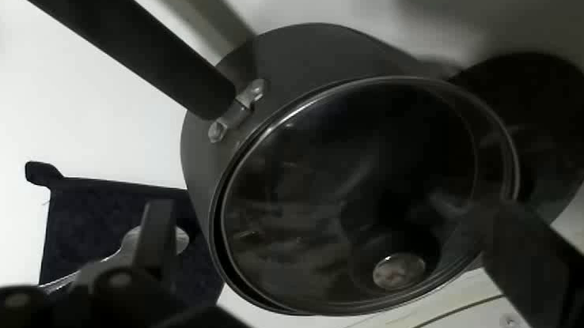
<question>How far is pixel (x=24, y=197) from the long black handle at (x=118, y=25), in centimeters? Use a full sentence.</question>
<answer>The segment joining pixel (x=24, y=197) and the long black handle at (x=118, y=25) has a length of 19.7 cm.</answer>
<question>How much farther into the scene does pixel (x=387, y=319) lie than the long black handle at (x=118, y=25), in centimeters? Use a full sentence.</question>
<answer>Measured from the camera, pixel (x=387, y=319) sits behind the long black handle at (x=118, y=25) by 35.1 cm.</answer>
<question>Pixel (x=562, y=119) further away than pixel (x=67, y=14)? Reply YES or NO.</question>
<answer>YES</answer>
